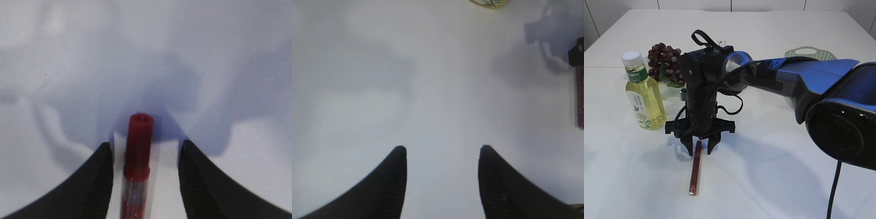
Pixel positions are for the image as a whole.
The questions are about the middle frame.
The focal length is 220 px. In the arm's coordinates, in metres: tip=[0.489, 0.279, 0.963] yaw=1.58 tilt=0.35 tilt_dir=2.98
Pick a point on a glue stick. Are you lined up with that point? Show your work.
Glue stick: pixel (579, 97)
Going straight down, the gripper lands at: (431, 121)
Error right in the picture ≈ 0.209 m
Error up in the picture ≈ 0.036 m
Picture right, in the arm's axes = (cos(yaw), sin(yaw)) = (cos(1.58), sin(1.58)) = (-0.009, 1.000)
Picture up, in the arm's axes = (-sin(yaw), cos(yaw)) = (-1.000, -0.009)
Move = error right × picture right + error up × picture up = 0.209 × (-0.009, 1.000) + 0.036 × (-1.000, -0.009) = (-0.038, 0.209) m
New position = tip + move = (0.489, 0.279) + (-0.038, 0.209) = (0.451, 0.488) m
Distance to move = √((-0.038)² + 0.209²) = 0.212 m
Lined up (within 0.02 m)? 0.212 ≥ 0.02, so no
